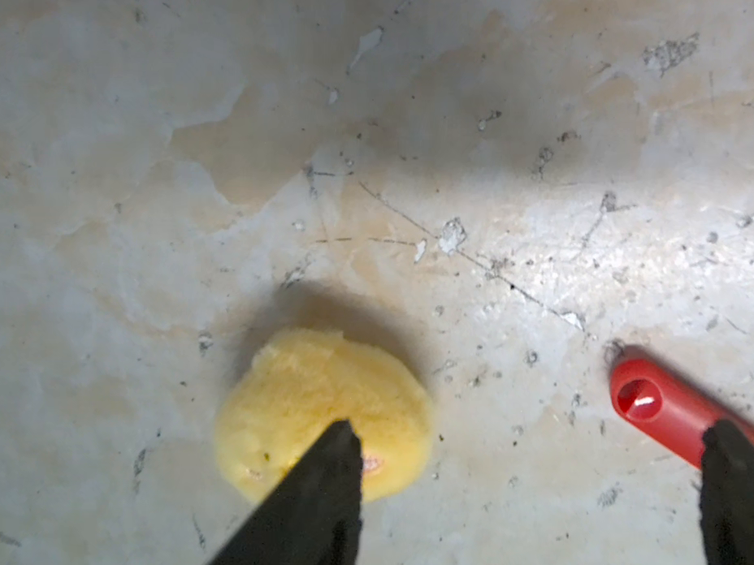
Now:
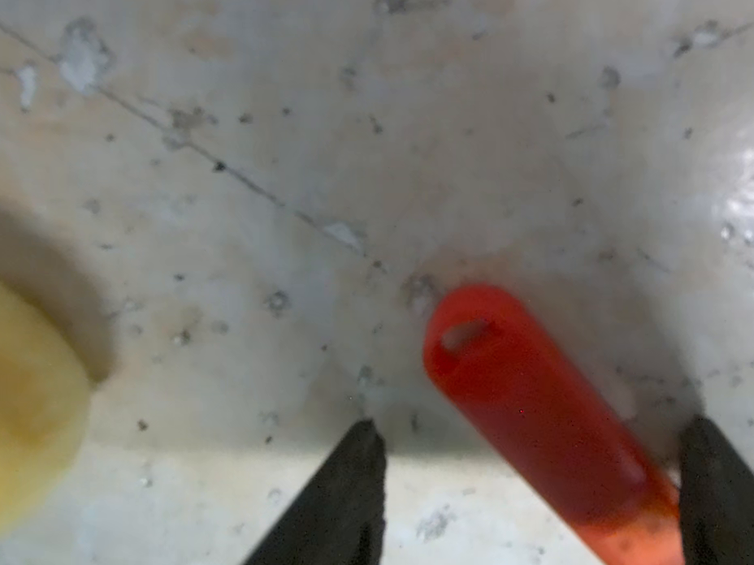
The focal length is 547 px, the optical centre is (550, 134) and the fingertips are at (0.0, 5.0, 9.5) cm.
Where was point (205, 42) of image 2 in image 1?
[514, 227]
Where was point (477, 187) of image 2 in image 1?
[645, 292]
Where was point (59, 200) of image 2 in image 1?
[422, 307]
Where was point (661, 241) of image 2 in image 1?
[740, 316]
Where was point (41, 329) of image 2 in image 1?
[415, 378]
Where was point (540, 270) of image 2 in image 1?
[677, 335]
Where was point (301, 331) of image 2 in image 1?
[543, 375]
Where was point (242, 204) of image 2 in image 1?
[521, 306]
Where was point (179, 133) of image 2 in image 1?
[494, 271]
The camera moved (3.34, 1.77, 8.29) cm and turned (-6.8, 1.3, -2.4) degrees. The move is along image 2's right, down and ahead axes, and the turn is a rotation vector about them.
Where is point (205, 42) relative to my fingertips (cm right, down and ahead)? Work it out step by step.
In image 1: (514, 227)
Lens distortion: small
Without the rotation = (514, 227) rotated by (6.8, -1.3, 2.4) degrees = (500, 160)
Shift in x = 500 - 205 = 295 px
Pixels from centre = 500 - 550 = -50 px
Depth = (focal length * move right - pixels from centre * move ahead) / shift = (547 * 3.34 - (-50) * 8.29) / 295 = (1826.98 - (-414.5)) / 295 = 2241.48 / 295 = 7.6 cm
Right of the camera = (x - centre x) * depth / focal length = (205 - 550) * 7.6 / 547 = -4.8 cm
Down from the camera = (y - centre y) * depth / focal length = (42 - 134) * 7.6 / 547 = -1.3 cm
Offset = (right, down, depth) - fingertips = (-4.8, -1.3, 7.6) - (0.0, 5.0, 9.5) = (-4.8, -6.3, -1.9) cm
Between the fingers? no
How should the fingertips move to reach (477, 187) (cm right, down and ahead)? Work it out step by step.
In image 1: (645, 292)
Lens distortion: small
Without the rotation = (645, 292) rotated by (6.8, -1.3, 2.4) degrees = (625, 227)
Shift in x = 625 - 477 = 148 px
Pixels from centre = 625 - 550 = 75 px
Depth = (focal length * move right - pixels from centre * move ahead) / shift = (547 * 3.34 - 75 * 8.29) / 148 = (1826.98 - 621.75) / 148 = 1205.23 / 148 = 8.1 cm
Right of the camera = (x - centre x) * depth / focal length = (477 - 550) * 8.1 / 547 = -1.1 cm
Down from the camera = (y - centre y) * depth / focal length = (187 - 134) * 8.1 / 547 = 0.8 cm
Offset = (right, down, depth) - fingertips = (-1.1, 0.8, 8.1) - (0.0, 5.0, 9.5) = (-1.1, -4.2, -1.4) cm
Between the fingers? no
